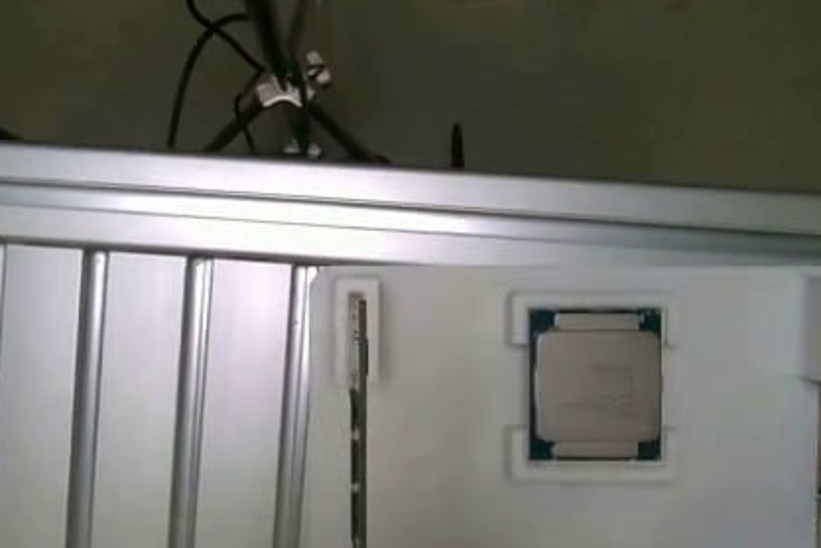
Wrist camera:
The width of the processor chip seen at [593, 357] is 4.3 centimetres.
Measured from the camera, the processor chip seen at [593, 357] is 26.4 centimetres away.
